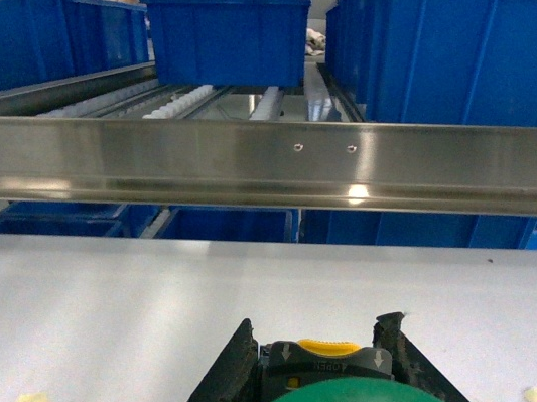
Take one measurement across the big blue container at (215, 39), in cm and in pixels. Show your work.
Real size ≈ 31.5 cm
Endpoints: (152, 38), (304, 42)
Size in the image = √((304 − 152)² + (42 − 38)²) = 152 px
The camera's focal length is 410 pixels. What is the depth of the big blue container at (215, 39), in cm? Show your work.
Depth = focal length × real size / size in the image = 410 × 31.5 / 152 = 85.0 cm
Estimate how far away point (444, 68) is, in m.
0.407
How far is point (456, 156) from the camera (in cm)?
42.5
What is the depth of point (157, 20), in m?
0.825
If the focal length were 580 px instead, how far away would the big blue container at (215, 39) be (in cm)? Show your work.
Depth = focal length × real size / size in the image = 580 × 31.5 / 152 = 120.2 cm
